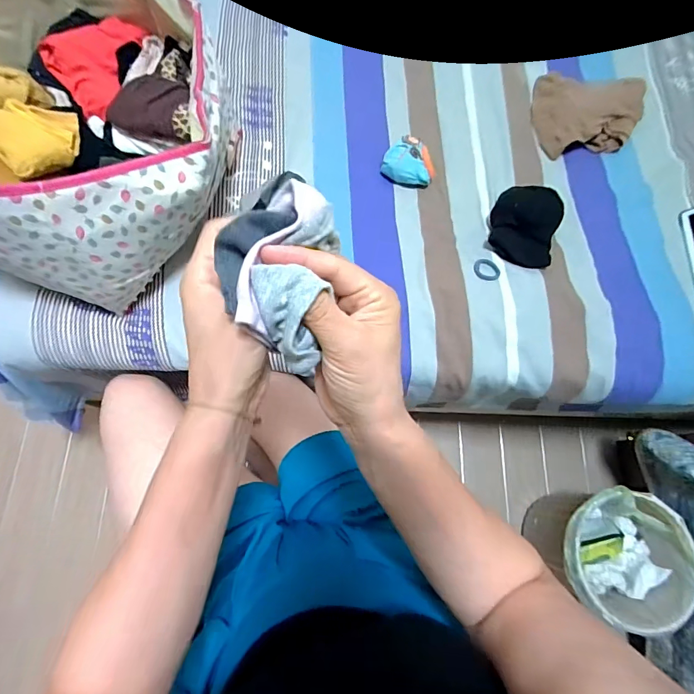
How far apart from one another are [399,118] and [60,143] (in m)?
0.535

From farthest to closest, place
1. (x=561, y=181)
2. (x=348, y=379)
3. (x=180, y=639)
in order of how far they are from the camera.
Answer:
1. (x=561, y=181)
2. (x=180, y=639)
3. (x=348, y=379)

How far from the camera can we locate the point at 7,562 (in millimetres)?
1021

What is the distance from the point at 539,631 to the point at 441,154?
27.76 inches

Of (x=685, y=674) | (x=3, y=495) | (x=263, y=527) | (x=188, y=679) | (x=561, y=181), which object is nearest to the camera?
(x=188, y=679)

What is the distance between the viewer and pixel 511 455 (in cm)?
112.8

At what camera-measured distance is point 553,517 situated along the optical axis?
1.034 meters

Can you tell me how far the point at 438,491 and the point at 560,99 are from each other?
81.2 centimetres

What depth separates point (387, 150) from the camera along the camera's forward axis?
686 mm

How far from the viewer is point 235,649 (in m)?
0.382

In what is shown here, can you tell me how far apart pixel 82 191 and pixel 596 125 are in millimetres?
813

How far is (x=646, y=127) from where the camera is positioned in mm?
800

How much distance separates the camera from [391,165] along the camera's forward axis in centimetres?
67.5

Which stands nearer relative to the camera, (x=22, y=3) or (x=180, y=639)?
(x=180, y=639)

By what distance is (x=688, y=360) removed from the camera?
627 mm

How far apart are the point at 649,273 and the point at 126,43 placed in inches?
35.26

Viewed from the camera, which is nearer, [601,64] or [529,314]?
[529,314]

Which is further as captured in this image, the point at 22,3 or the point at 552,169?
the point at 552,169

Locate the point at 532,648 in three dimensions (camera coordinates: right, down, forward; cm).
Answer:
(11.1, 18.1, 24.3)

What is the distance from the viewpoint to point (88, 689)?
0.236m

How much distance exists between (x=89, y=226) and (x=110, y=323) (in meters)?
0.186

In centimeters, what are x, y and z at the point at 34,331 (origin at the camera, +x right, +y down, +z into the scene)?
(-43.9, -2.2, 56.8)

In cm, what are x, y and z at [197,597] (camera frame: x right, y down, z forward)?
(-10.2, 17.0, 27.5)
